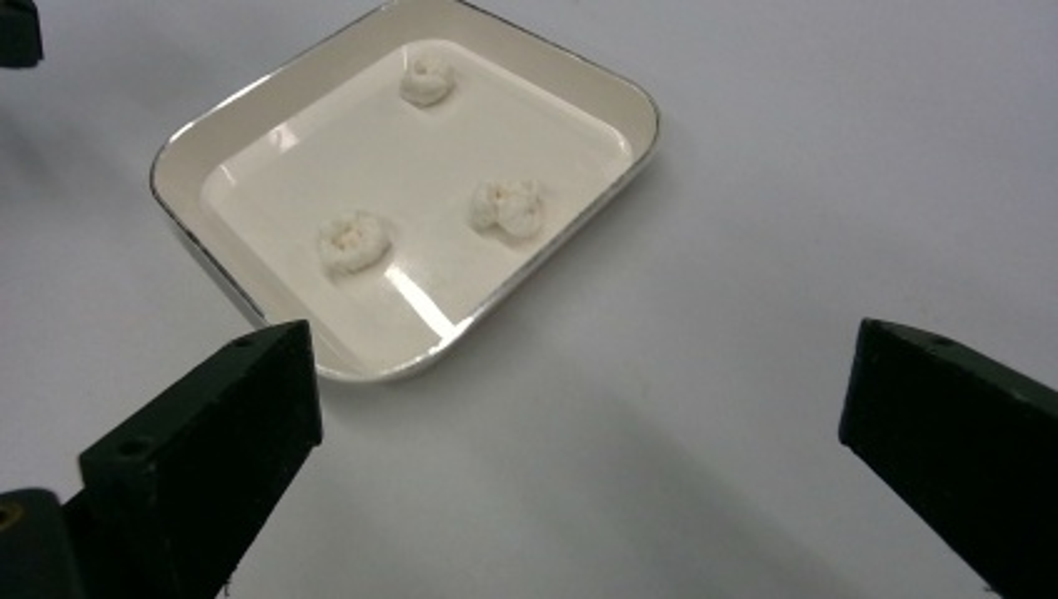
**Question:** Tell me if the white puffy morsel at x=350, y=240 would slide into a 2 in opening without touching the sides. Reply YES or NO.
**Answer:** YES

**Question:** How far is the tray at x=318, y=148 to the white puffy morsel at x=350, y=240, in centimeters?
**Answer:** 6.1 cm

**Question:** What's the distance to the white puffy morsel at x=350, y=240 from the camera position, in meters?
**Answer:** 0.184 m

